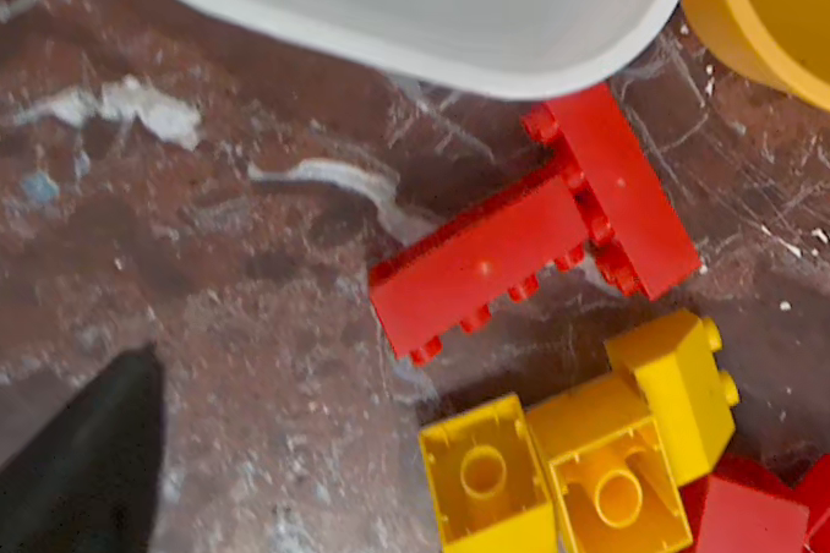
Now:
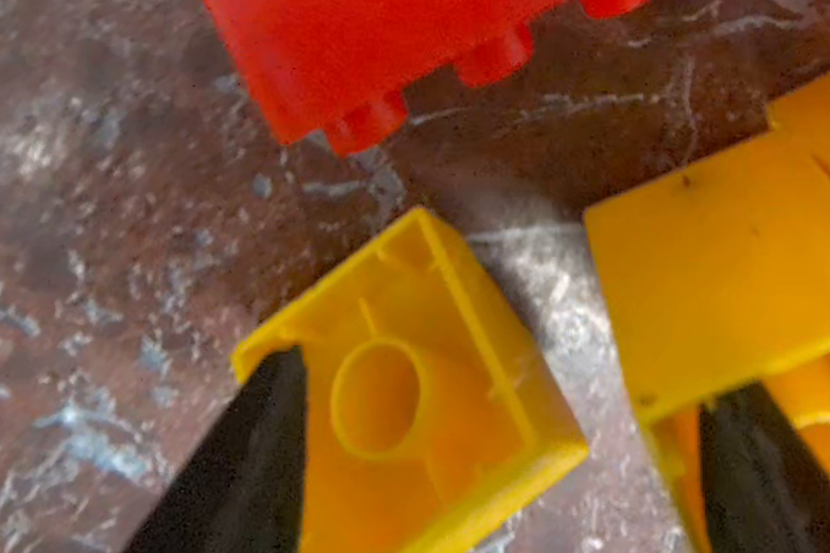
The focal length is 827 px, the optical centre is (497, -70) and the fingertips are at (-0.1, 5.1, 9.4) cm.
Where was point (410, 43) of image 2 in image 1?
[439, 318]
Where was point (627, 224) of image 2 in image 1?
[542, 406]
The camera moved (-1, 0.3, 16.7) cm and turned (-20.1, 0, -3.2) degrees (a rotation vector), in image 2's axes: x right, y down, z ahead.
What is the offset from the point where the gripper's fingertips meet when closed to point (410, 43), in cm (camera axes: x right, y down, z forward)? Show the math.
In image 1: (439, 318)
Lens distortion: small, but non-square pixels can throw off triangulation
Depth by eye: about 8.5 cm
Right of the camera = (x - centre x) * depth / focal length = (410 - 497) * 8.5 / 827 = -0.9 cm
Down from the camera = (y - centre y) * depth / focal length = (43 - (-70)) * 8.5 / 827 = 1.2 cm
From the fingertips = (right, down, depth) - fingertips = (-0.9, 1.2, 8.5) - (-0.1, 5.1, 9.4) = (-0.8, -3.9, -0.9) cm
Would closing now pinch that exact spot? no
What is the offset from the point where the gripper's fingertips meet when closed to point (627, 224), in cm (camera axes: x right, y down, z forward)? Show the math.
In image 1: (542, 406)
Lens distortion: small, but non-square pixels can throw off triangulation
Depth by eye: about 11.4 cm
Right of the camera: about 1.8 cm
Down from the camera: about 3.8 cm
From the fingertips = (right, down, depth) - fingertips = (1.8, 3.8, 11.4) - (-0.1, 5.1, 9.4) = (1.9, -1.3, 2.0) cm
Would closing now pinch that exact spot? no
